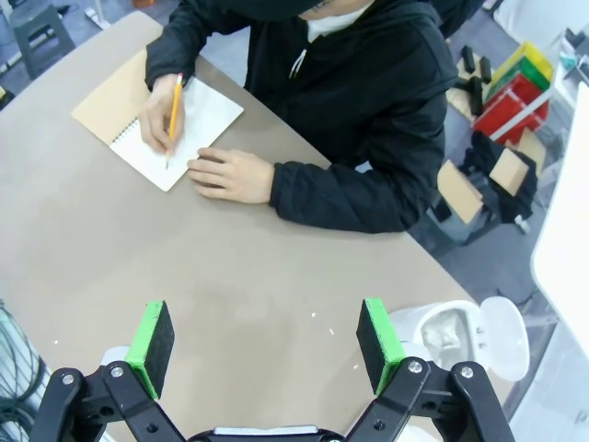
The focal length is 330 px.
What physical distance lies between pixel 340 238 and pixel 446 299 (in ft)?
0.759

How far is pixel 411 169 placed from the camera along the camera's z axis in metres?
0.504

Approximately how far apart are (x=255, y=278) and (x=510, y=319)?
0.364 meters

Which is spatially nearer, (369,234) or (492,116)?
(369,234)

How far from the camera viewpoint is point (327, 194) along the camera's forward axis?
50.4 cm

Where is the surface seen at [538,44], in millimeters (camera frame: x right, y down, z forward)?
(2342, -1766, 2234)

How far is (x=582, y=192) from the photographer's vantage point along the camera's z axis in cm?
75.7

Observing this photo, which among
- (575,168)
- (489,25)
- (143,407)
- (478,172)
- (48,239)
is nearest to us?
(143,407)

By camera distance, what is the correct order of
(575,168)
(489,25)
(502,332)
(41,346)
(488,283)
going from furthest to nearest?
1. (489,25)
2. (488,283)
3. (575,168)
4. (41,346)
5. (502,332)

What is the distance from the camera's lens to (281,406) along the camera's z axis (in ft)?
1.499

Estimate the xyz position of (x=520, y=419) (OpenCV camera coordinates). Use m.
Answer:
(1.214, 1.028, 1.292)

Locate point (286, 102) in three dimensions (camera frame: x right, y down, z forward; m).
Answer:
(-0.016, -0.240, 0.609)

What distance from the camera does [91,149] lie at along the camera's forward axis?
20.05 inches

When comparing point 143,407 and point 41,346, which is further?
point 41,346

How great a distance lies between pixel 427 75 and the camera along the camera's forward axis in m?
0.416

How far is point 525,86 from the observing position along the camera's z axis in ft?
5.292

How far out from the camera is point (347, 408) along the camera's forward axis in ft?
1.550

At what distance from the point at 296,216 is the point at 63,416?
0.462 metres

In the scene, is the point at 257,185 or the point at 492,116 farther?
the point at 492,116

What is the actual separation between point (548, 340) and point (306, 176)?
6.752 feet

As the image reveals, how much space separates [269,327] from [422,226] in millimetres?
926

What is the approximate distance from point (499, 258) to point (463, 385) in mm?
1928

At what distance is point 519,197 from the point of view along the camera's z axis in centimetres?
119.6
